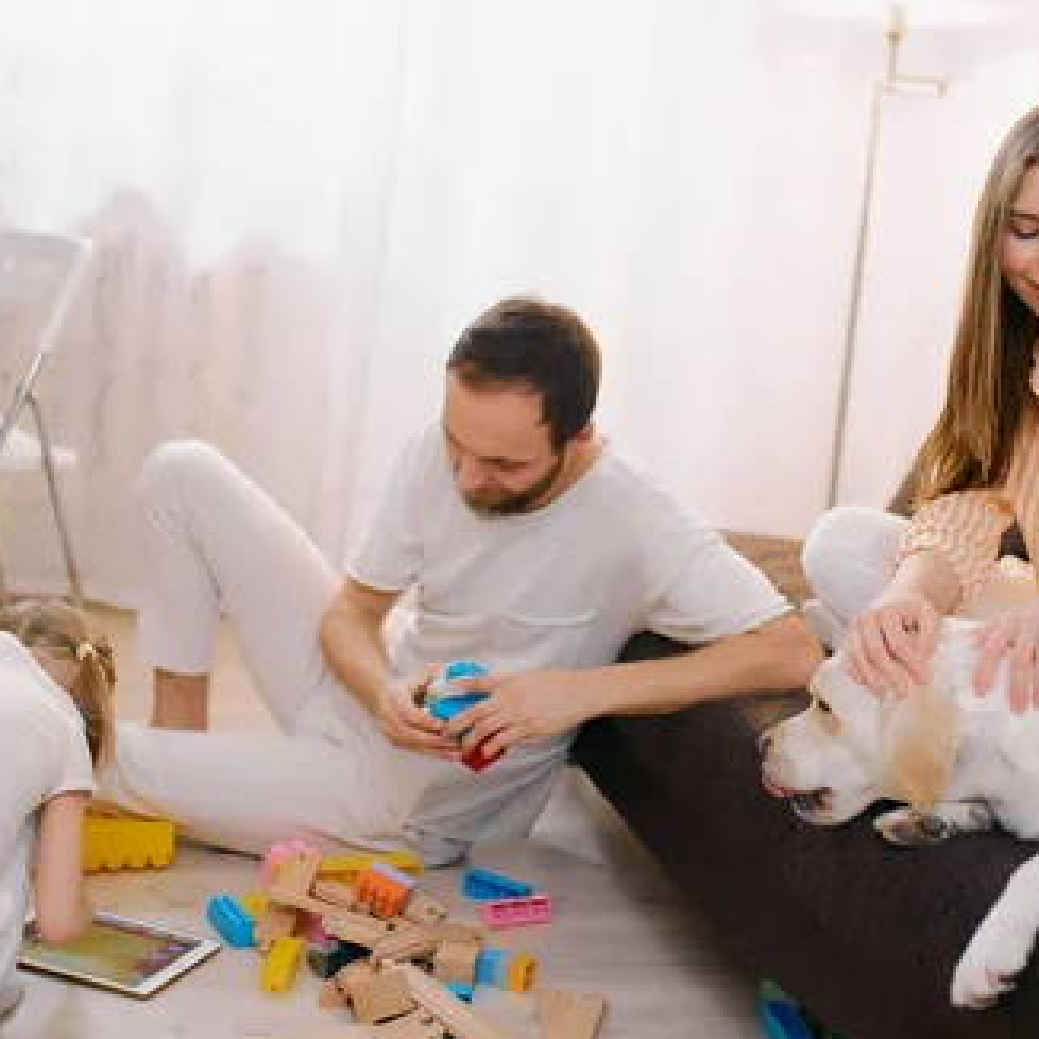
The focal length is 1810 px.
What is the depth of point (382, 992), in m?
1.990
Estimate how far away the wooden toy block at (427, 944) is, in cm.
211.9
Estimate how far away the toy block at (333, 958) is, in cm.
210.2
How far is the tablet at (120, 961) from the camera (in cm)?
208.4
